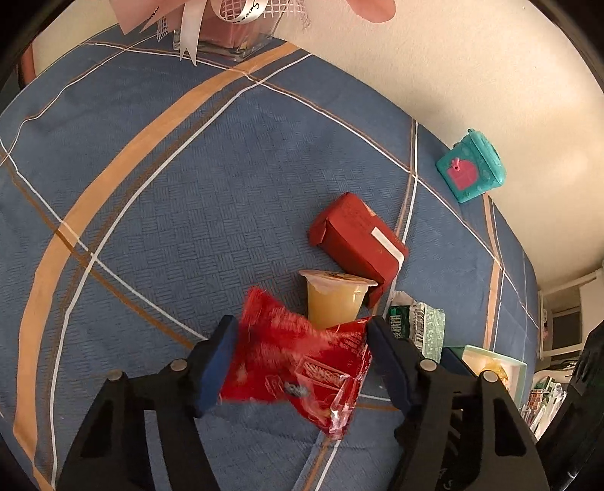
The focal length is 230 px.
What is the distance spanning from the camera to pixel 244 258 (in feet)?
0.459

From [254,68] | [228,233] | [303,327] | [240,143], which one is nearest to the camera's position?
[303,327]

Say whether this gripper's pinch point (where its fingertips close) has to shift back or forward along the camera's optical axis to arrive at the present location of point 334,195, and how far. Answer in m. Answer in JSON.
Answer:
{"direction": "forward", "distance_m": 0.048}

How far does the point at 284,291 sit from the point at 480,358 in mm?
212

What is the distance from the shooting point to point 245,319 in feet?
0.375

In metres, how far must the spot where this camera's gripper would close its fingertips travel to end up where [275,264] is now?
0.039

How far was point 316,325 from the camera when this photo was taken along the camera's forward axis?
127 millimetres

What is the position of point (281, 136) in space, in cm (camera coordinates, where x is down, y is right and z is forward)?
(-10.3, -1.7, 17.6)

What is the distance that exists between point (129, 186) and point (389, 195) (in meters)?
0.216

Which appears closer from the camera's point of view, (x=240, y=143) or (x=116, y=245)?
(x=116, y=245)

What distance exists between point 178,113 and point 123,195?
8.6cm

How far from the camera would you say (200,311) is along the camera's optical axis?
0.122 m

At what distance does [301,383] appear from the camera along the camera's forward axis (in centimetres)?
9.6

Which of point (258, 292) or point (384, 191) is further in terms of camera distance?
point (384, 191)

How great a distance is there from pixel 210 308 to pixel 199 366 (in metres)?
0.055

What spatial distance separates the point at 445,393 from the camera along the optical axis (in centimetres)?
5.7

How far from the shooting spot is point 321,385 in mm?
96

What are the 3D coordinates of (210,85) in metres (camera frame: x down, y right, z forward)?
(-0.168, -0.088, 0.166)

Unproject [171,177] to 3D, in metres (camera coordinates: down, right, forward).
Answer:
(-0.056, -0.089, 0.134)

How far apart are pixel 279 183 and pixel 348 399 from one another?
0.145m

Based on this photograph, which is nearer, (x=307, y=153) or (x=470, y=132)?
(x=307, y=153)

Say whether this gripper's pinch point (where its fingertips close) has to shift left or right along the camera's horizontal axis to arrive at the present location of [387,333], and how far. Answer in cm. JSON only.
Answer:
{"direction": "right", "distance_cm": 3.8}

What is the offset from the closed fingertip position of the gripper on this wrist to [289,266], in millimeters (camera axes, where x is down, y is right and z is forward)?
(-30, -7, 19)

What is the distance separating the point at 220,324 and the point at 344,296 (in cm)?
6.5

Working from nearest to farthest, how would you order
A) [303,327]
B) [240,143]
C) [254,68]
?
[303,327], [240,143], [254,68]

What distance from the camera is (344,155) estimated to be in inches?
7.69

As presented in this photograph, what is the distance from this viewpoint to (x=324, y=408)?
0.302 ft
